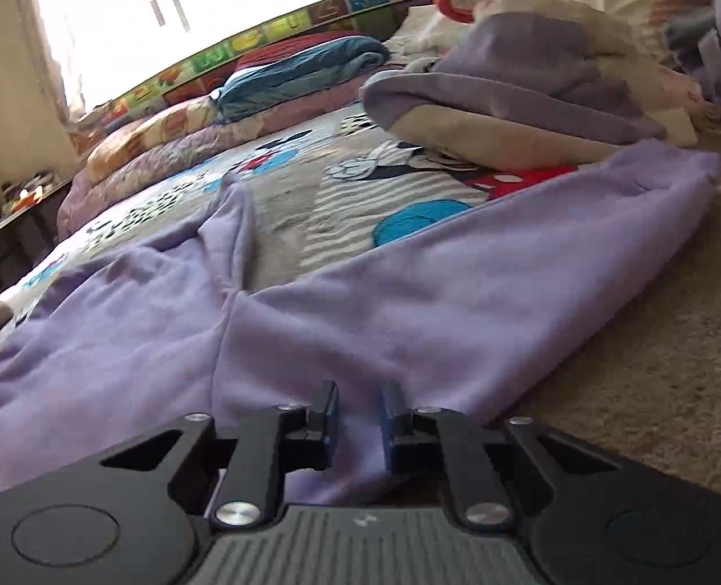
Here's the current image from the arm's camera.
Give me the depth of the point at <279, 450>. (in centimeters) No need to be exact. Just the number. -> 8
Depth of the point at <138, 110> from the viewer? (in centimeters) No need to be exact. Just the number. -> 157
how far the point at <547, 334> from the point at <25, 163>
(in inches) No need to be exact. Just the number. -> 99
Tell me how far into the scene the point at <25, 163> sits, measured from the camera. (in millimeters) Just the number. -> 1682
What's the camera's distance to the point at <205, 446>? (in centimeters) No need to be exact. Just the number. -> 8
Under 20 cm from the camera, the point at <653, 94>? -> no
